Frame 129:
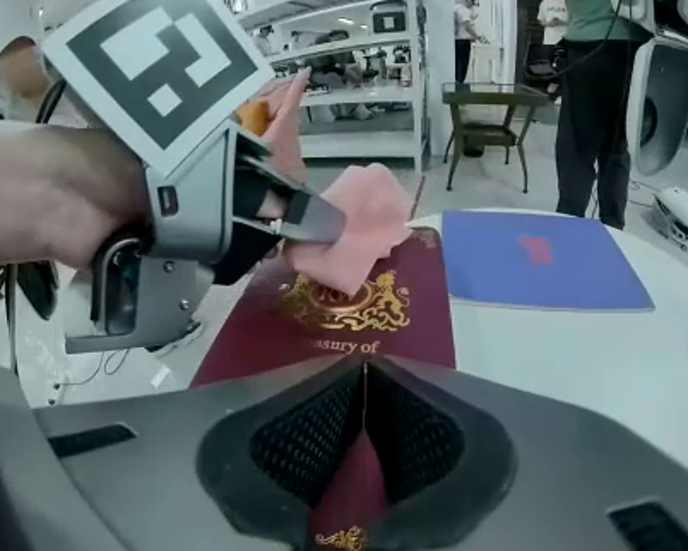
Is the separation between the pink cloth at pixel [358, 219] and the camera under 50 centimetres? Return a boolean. True
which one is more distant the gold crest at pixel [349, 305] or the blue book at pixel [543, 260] blue book
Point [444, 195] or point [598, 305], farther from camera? point [444, 195]
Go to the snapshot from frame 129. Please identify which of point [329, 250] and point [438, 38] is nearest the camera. point [329, 250]
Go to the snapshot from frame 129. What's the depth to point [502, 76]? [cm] 256.4
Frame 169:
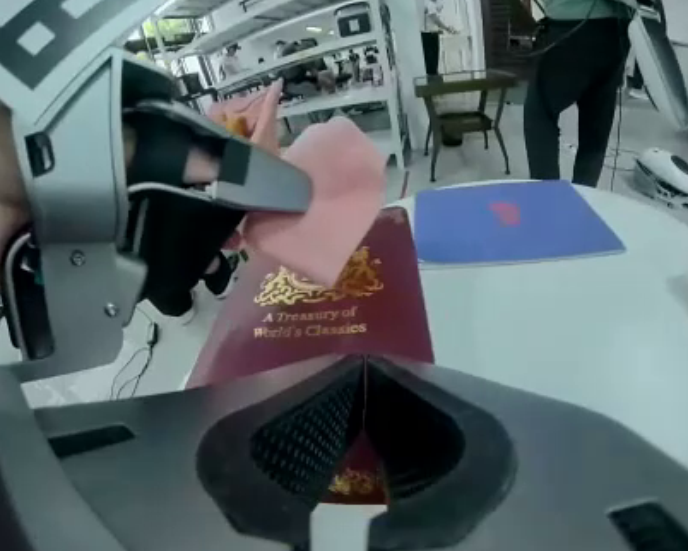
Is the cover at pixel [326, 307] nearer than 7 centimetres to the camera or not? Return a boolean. False
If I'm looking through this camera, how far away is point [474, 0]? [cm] 184.9
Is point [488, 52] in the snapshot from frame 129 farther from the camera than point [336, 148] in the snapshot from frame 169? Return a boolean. True
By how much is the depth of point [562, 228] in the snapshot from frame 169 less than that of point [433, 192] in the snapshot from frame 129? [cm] 134.4
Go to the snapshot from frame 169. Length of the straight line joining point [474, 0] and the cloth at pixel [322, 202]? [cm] 401.8
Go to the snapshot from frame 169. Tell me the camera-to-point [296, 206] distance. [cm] 14.7
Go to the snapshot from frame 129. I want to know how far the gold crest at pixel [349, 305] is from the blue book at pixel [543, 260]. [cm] 20.0
